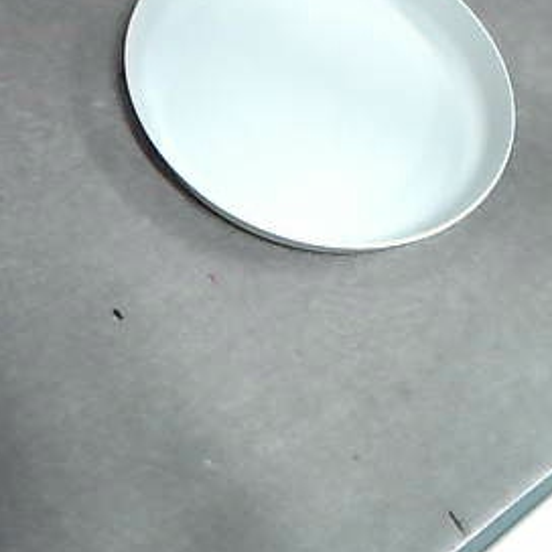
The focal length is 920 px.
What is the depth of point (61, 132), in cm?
40.5
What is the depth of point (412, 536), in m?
0.357
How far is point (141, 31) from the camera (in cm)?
42.2
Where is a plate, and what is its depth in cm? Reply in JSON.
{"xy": [323, 92], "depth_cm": 44.1}
